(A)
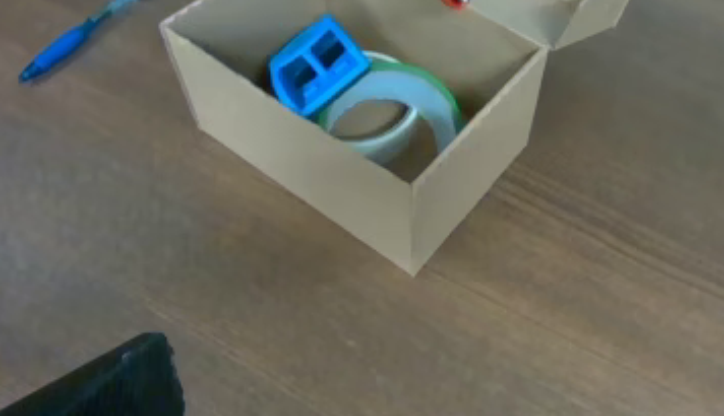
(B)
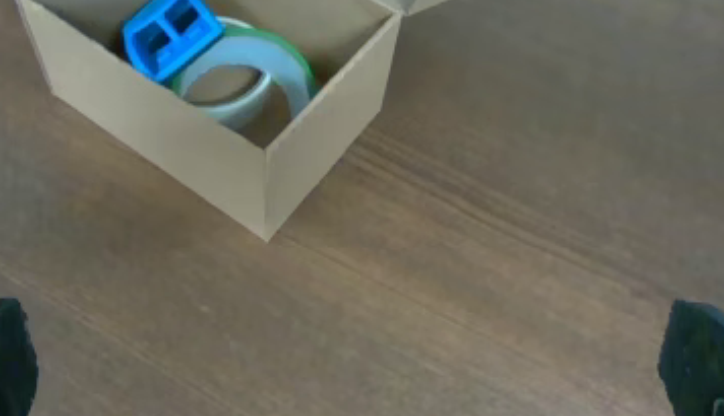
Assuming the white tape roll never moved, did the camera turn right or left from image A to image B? right
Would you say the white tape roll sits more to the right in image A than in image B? yes
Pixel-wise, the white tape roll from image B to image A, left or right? right
